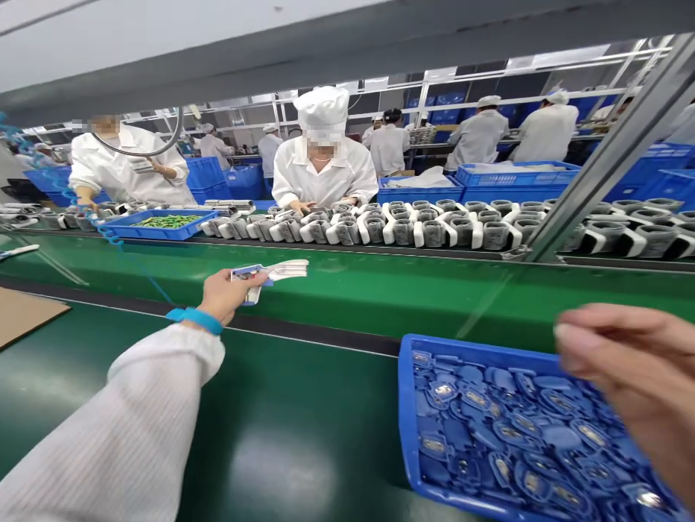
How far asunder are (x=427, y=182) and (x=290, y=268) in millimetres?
1737

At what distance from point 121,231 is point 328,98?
0.923 m

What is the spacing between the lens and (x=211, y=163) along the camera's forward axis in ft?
6.878

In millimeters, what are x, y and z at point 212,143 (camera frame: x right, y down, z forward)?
(-1952, -2251, 3036)

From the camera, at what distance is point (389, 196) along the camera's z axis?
177.3 centimetres

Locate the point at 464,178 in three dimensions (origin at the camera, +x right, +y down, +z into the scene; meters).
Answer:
(0.793, -0.767, 1.793)

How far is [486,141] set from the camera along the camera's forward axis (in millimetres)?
2812

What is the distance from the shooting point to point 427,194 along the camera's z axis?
67.91 inches

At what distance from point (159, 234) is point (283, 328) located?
0.634 meters

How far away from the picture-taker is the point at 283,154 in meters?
0.944

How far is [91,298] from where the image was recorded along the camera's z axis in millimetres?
493

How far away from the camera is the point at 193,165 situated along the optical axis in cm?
184.5

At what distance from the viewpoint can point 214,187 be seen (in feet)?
6.945

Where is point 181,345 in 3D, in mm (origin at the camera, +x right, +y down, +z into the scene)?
(-175, 120, 219)

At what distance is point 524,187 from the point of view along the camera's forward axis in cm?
175.1
